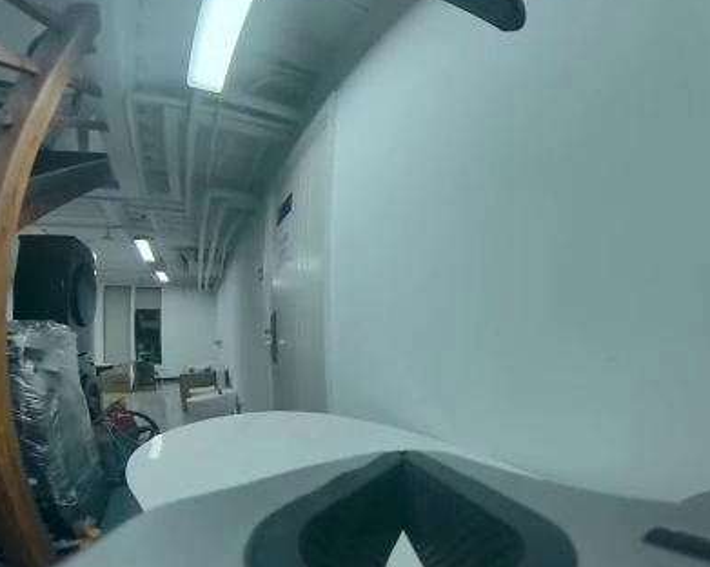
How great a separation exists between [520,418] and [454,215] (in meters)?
0.42

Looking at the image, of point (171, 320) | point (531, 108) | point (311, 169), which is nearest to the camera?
point (531, 108)

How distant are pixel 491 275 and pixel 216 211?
9.093 ft

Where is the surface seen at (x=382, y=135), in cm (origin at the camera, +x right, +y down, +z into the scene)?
(7.3, -46.2, 80.9)

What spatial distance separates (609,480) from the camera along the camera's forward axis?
22.5 cm

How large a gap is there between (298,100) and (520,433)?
2026 millimetres

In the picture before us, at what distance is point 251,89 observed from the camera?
4.814 ft

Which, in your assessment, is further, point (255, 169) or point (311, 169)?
point (255, 169)

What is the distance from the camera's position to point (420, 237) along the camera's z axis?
0.63m

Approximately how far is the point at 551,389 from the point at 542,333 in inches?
3.63

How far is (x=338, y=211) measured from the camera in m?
1.00

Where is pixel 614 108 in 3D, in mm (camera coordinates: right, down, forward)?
(381, -292, 277)

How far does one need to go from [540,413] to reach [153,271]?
4.59 m

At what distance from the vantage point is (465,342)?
492mm

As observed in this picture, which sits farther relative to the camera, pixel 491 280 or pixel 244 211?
pixel 244 211

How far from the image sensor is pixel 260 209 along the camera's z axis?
89.30 inches

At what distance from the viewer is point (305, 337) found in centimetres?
121.5

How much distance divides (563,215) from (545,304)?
14.6 centimetres

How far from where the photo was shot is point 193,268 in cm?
385.0

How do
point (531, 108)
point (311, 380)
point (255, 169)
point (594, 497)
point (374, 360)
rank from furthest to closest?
point (255, 169)
point (311, 380)
point (374, 360)
point (531, 108)
point (594, 497)

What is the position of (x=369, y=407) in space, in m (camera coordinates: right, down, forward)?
(0.035, 0.360, 0.739)

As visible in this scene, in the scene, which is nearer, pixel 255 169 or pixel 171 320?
pixel 255 169

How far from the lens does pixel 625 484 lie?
0.20 m
